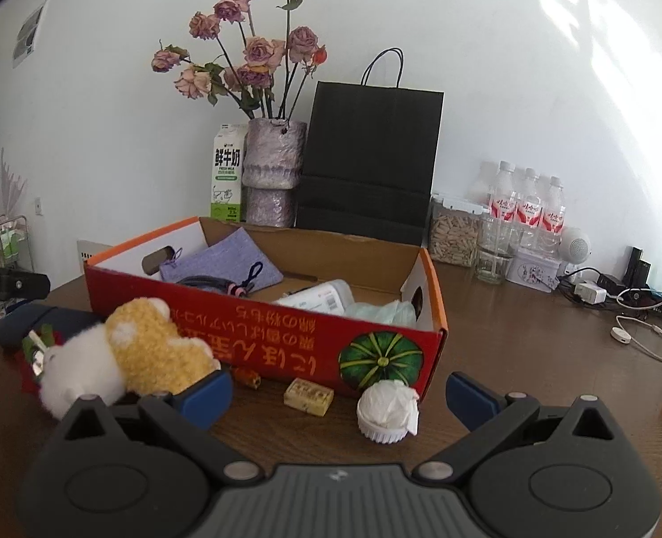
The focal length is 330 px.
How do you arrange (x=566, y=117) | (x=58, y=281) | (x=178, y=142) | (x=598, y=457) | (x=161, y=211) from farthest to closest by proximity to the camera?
(x=58, y=281) > (x=161, y=211) > (x=178, y=142) > (x=566, y=117) > (x=598, y=457)

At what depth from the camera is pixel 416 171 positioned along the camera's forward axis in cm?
58.3

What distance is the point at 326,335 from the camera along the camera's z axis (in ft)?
0.737

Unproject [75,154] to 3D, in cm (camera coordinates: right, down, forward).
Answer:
(-99.1, -46.7, 94.3)

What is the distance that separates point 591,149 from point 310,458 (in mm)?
824

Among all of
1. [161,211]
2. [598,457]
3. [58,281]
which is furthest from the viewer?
[58,281]

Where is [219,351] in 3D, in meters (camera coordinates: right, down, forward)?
(-0.090, 0.065, 0.250)

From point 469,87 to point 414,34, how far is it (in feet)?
0.574

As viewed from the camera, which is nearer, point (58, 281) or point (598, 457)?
point (598, 457)

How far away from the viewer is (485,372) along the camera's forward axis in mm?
289

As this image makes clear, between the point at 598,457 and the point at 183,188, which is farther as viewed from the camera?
the point at 183,188

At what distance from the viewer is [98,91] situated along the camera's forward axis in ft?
2.754

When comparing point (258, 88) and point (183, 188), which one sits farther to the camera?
point (183, 188)

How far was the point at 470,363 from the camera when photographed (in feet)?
0.999

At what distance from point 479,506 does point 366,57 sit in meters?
0.798

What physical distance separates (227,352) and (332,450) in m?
0.114

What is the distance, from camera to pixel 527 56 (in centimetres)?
53.6

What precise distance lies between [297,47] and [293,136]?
0.626 feet

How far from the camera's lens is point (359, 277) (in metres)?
0.451

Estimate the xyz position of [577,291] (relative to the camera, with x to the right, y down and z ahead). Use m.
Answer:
(0.504, 0.036, 0.540)

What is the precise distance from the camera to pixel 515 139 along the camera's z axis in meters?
0.608

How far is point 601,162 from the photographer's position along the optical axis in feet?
1.812

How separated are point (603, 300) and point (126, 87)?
56.47 inches
